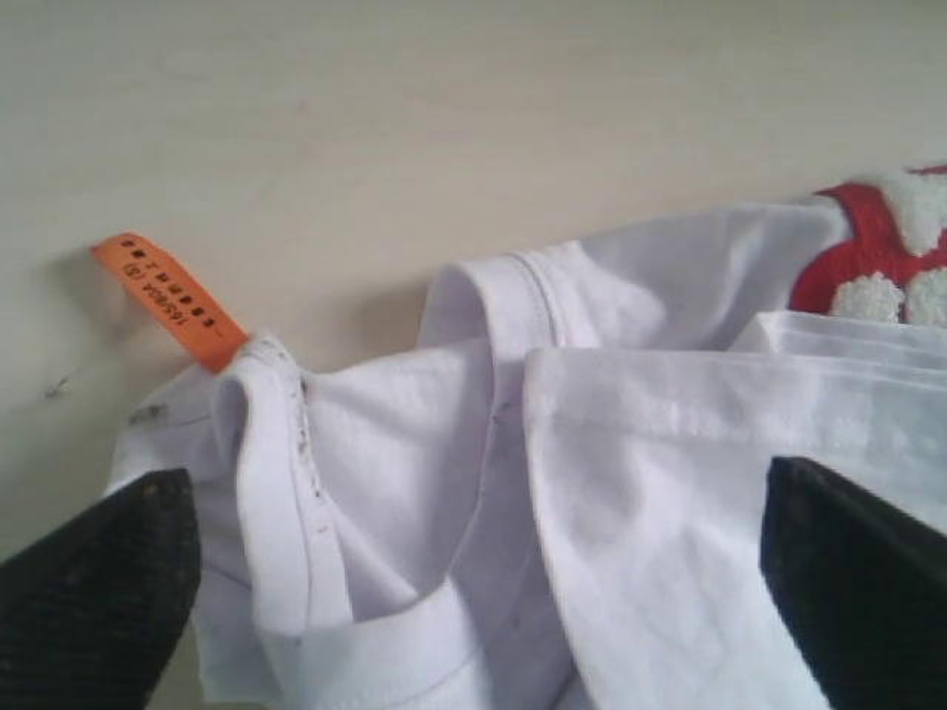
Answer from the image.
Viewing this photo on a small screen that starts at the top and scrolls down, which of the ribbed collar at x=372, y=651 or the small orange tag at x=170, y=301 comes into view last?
the ribbed collar
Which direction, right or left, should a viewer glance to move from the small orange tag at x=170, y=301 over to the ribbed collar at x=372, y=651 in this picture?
right
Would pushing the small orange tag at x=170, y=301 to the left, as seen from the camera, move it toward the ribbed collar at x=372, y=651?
no
